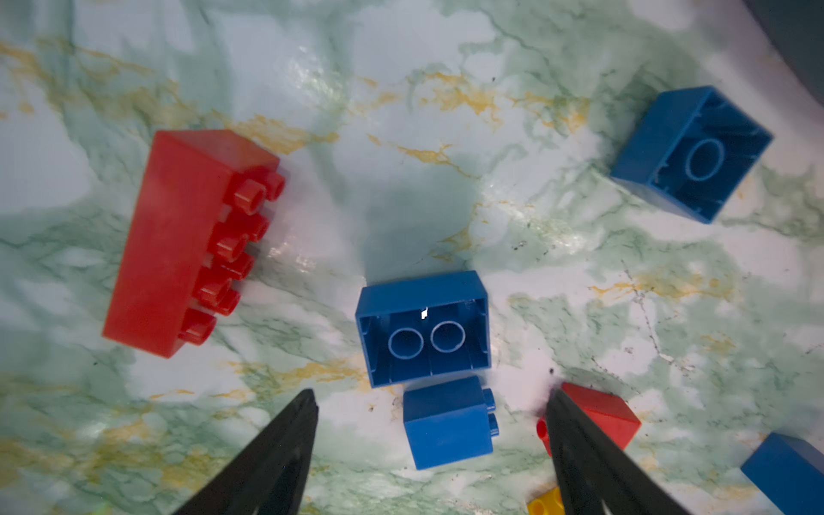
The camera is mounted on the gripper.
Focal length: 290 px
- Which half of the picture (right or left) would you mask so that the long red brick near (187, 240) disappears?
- left
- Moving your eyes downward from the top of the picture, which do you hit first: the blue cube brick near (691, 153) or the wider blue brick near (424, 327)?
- the blue cube brick
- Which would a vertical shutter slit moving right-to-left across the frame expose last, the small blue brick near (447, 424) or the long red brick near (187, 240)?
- the long red brick
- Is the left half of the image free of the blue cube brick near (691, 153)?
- yes
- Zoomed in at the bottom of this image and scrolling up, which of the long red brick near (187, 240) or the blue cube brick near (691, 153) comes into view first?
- the long red brick
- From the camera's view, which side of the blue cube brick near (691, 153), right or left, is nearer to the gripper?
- left
